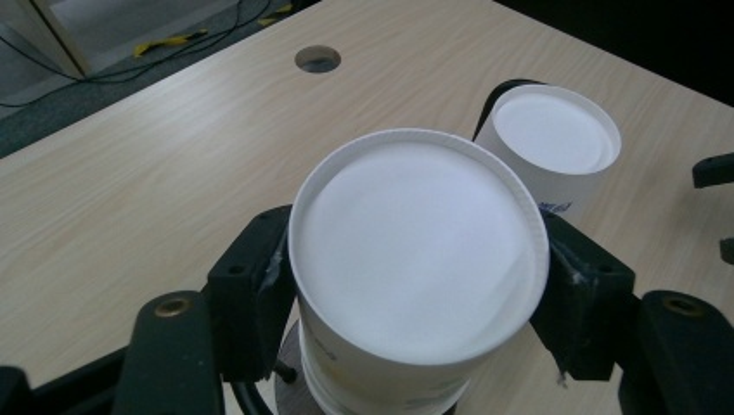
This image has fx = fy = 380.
| more remote of point (632, 92) and point (566, 139) | Point (632, 92) |
| dist point (141, 329) to point (566, 139) | 161 millimeters |
| camera range to point (141, 329) | 61 millimeters |
| estimated depth of point (25, 52) | 1276 millimeters |
| additional distance point (598, 149) beyond point (639, 334) | 87 millimeters |
| point (468, 396) camera distance | 225 millimeters |
